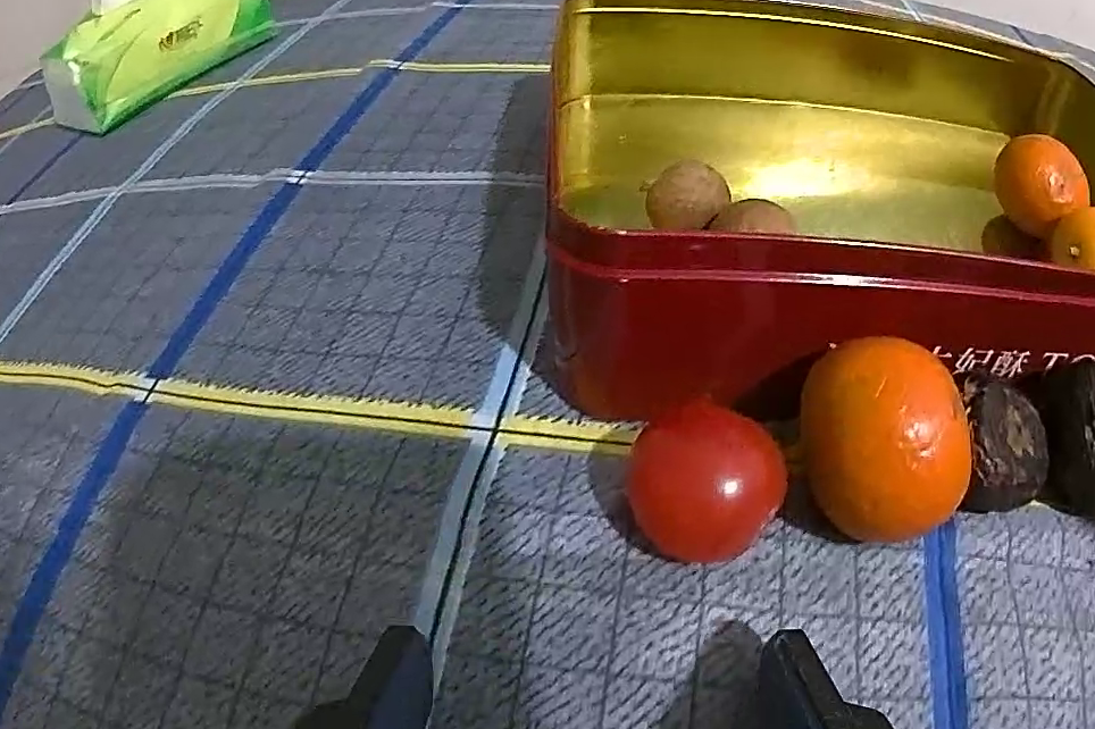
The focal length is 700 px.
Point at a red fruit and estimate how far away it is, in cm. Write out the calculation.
Position in the image: (704, 476)
Edges: (652, 544), (750, 419)
Apparent size = √((750 - 652)² + (544 - 419)²) = 159 px
True size ≈ 3.0 cm
Depth = focal length × true size / apparent size = 700 × 3.0 / 159 = 13.2 cm
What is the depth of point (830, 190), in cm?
22.7
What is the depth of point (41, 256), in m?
0.220
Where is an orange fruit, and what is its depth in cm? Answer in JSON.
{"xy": [887, 441], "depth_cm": 11.8}
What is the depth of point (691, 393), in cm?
15.5
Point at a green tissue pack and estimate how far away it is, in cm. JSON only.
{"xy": [168, 15], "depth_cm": 28.2}
